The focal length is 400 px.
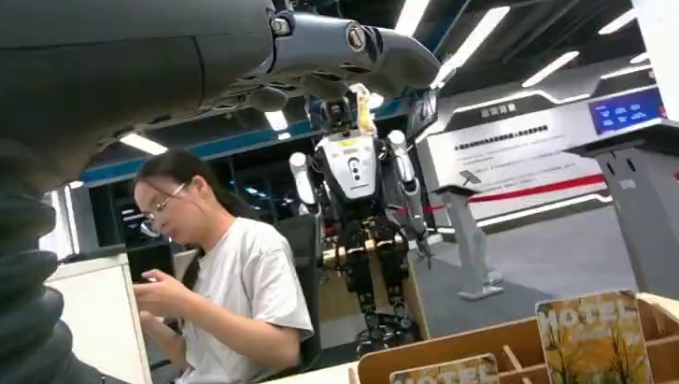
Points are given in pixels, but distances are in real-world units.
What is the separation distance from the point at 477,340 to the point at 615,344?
0.07m

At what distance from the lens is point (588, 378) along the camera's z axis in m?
0.21

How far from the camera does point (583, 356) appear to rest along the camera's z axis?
212 millimetres

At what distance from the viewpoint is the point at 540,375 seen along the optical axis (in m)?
0.22

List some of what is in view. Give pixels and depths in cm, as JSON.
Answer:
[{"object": "box", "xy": [528, 360], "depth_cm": 23.8}]

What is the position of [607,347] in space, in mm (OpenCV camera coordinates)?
(141, 82, 211)

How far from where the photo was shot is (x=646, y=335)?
9.37 inches

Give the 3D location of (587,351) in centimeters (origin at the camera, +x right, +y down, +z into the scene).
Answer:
(13.1, 8.4, 21.2)

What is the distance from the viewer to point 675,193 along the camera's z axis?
4.303 feet

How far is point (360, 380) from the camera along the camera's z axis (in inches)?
9.53

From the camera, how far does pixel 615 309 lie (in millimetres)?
210

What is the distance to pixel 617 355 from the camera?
211 millimetres
